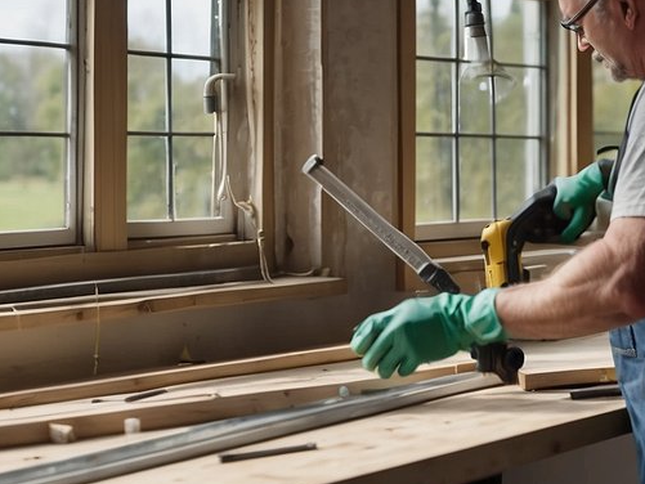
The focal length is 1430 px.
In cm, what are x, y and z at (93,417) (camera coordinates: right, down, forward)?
(-42, 32, 263)

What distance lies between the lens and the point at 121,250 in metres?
3.50

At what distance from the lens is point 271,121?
12.6ft

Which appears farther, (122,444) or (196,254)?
(196,254)

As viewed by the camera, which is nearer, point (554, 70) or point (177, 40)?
point (177, 40)

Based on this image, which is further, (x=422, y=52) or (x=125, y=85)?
(x=422, y=52)

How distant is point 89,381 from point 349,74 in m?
1.28

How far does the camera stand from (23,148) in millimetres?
3335

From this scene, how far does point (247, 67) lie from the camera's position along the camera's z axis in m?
3.87

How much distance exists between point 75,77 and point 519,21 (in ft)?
6.84

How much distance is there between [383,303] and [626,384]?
4.35ft

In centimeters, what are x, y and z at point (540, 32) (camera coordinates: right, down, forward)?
(77, -74, 509)

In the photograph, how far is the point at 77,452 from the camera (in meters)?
2.47

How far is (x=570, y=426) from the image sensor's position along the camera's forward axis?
2823mm

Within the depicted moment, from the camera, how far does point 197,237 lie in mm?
3770

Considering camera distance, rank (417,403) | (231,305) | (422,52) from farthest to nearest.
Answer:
1. (422,52)
2. (231,305)
3. (417,403)

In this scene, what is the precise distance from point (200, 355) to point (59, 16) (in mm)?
896

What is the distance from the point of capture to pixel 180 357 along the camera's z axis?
348 centimetres

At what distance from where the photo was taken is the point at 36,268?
3.29 meters

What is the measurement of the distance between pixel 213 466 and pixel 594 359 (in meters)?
1.45

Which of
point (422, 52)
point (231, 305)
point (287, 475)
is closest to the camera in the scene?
point (287, 475)

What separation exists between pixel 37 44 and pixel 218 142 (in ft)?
2.16

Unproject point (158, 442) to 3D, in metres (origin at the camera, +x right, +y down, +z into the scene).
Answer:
(-0.28, 0.34, 2.47)
